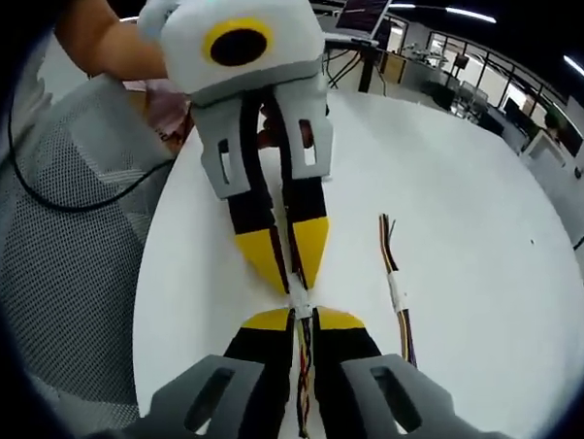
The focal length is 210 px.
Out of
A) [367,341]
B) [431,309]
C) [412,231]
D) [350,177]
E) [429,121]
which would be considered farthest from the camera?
[429,121]

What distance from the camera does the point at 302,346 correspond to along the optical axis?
11.9 centimetres

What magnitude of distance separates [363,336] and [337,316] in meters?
0.025

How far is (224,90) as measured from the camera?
0.091 meters

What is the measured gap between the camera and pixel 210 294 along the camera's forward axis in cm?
14.5

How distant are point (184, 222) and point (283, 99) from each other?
0.149 metres

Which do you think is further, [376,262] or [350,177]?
[350,177]

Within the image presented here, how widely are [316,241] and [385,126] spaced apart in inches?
12.77

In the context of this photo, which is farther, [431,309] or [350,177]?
[350,177]

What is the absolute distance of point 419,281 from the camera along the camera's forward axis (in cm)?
15.4

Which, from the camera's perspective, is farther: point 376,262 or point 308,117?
point 376,262

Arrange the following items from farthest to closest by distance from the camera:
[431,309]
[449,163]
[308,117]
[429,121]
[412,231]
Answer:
[429,121], [449,163], [412,231], [431,309], [308,117]

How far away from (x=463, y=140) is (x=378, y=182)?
0.402 meters

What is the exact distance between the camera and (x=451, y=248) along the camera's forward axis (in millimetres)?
175

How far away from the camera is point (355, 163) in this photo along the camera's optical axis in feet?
0.815

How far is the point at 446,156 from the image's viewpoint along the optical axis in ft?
0.961

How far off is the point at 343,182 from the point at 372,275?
0.366ft

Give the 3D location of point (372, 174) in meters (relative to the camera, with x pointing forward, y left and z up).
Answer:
(0.238, -0.099, 0.056)

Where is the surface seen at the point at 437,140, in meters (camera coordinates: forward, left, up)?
(0.331, -0.304, 0.168)

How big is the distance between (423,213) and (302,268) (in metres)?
0.170

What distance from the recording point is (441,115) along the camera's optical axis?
467 millimetres

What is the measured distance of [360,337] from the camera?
7.2 centimetres

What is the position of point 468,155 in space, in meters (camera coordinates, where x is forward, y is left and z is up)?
(0.316, -0.390, 0.143)
